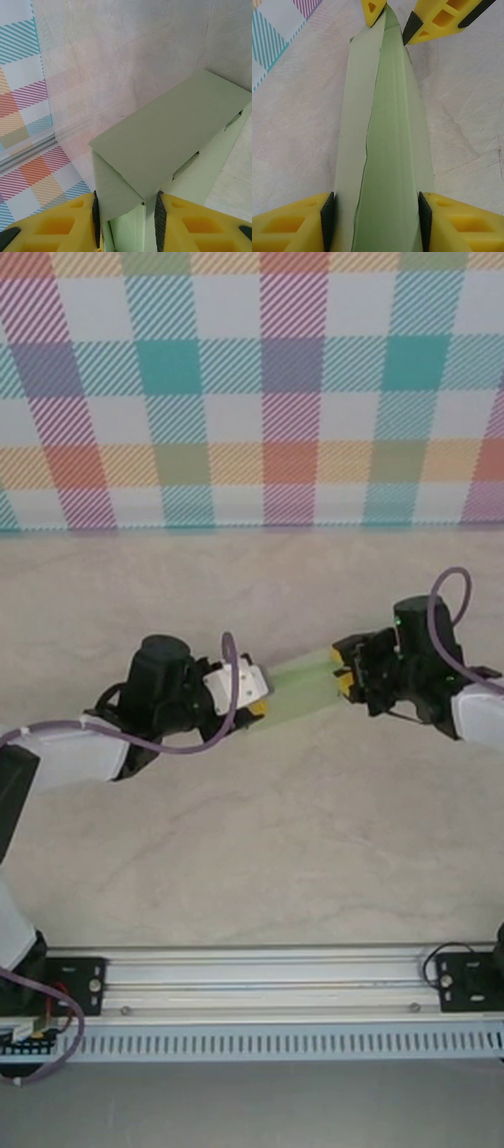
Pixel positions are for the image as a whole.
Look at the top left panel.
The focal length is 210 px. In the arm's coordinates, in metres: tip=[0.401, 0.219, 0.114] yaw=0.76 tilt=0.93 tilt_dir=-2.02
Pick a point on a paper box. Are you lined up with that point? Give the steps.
Paper box: at (180, 126)
Where the gripper would land if it went straight down: (216, 135)
Gap right in the image: about -0.010 m
Gap up in the image: about 0.015 m
Image right, in the arm's axes = (cos(yaw), sin(yaw)) = (cos(0.76), sin(0.76)) = (0.725, 0.689)
Image up, in the arm's axes = (-sin(yaw), cos(yaw)) = (-0.689, 0.725)
Move = gap right * image right + gap up * image up = -0.010 * (0.725, 0.689) + 0.015 * (-0.689, 0.725) = (-0.018, 0.004) m
Target = tip + move = (0.401, 0.219) + (-0.018, 0.004) = (0.383, 0.223) m
Length of the move = sqrt((-0.018)^2 + 0.004^2) = 0.018 m
Lined up (within 0.02 m)? 0.018 < 0.02, so yes
